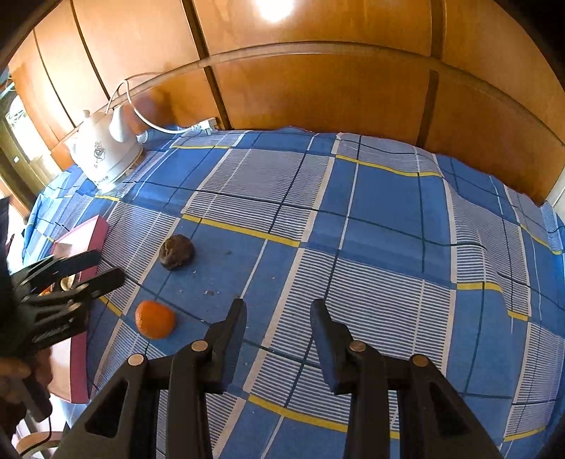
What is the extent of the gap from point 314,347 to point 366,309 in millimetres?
59

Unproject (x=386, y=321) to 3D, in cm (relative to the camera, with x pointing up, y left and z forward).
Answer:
(-6.7, -9.8, 17.1)

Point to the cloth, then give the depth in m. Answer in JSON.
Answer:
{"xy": [388, 229], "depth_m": 0.219}

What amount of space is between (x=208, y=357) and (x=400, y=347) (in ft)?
0.542

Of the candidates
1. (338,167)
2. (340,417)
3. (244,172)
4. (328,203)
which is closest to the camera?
(340,417)

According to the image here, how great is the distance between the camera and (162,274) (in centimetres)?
23.3

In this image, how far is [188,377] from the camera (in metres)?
0.059

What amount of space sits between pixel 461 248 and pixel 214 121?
0.482m

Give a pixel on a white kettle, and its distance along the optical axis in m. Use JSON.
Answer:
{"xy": [105, 155], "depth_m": 0.313}

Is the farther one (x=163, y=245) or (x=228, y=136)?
(x=228, y=136)

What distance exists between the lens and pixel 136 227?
0.282 metres

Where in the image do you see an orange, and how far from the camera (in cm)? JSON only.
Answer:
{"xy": [155, 320], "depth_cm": 17.0}

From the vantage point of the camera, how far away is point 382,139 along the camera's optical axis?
304 mm

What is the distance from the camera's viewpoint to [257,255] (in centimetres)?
22.8

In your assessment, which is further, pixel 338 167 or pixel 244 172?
pixel 244 172

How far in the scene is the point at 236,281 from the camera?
21.6cm

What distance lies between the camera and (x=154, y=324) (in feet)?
0.554

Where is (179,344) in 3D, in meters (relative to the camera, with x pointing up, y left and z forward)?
(-0.098, 0.099, 0.186)

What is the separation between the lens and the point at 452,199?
0.204 meters

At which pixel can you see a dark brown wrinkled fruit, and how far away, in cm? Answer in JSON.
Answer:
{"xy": [176, 251], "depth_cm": 22.2}

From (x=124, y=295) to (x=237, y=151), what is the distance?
0.281 meters
